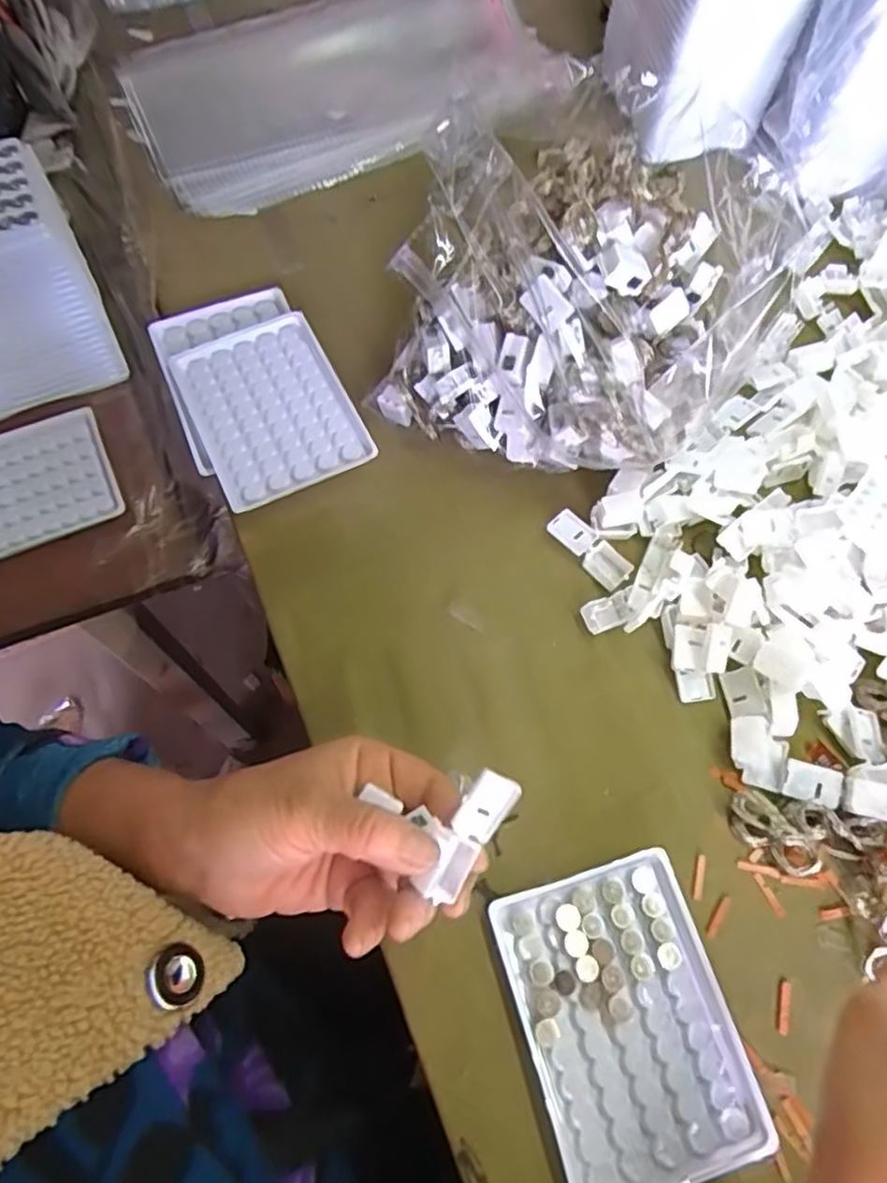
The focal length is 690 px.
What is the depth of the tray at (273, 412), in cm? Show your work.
Endpoints: (237, 332), (307, 488)
Real span ≈ 10.9 cm
Apparent span = √((307 - 237)² + (488 - 332)²) = 171 px
Distance from the camera = focal length · real span / apparent span = 690 · 10.9 / 171 = 44.0 cm
